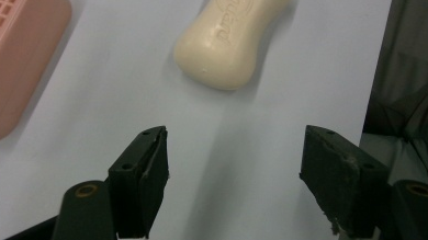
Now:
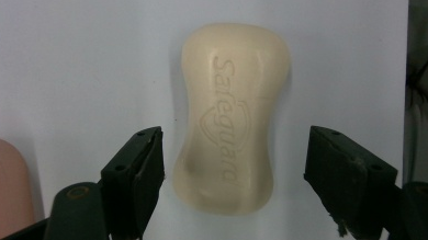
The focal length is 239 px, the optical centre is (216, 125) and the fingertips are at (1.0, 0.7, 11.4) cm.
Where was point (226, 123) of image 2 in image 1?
[235, 0]
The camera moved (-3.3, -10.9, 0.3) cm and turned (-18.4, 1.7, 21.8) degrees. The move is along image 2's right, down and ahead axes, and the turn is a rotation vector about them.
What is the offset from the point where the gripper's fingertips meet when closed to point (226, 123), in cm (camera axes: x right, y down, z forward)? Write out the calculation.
Match in image 1: (235, 0)
Lens distortion: small
With the camera's turn undone = (235, 0) rotated by (18.4, -1.7, -21.8) degrees = (154, -117)
Parallax in y = -117 - 123 = -240 px
Pixels from centre = -117 - 125 = -242 px
Depth = (focal length × move down - pixels from centre × move ahead) / parallax = (239 × (-10.9) - (-242) × 0.3) / (-240) = (-2605.1 - (-72.6)) / (-240) = -2532.5 / (-240) = 10.6 cm
Right of the camera = (x - centre x) × depth / focal length = (226 - 216) × 10.6 / 239 = 0.4 cm
Down from the camera = (y - centre y) × depth / focal length = (123 - 125) × 10.6 / 239 = -0.1 cm
Offset = (right, down, depth) - fingertips = (0.4, -0.1, 10.6) - (1.0, 0.7, 11.4) = (-0.6, -0.8, -0.8) cm
Would the fingertips close on that exact spot? yes
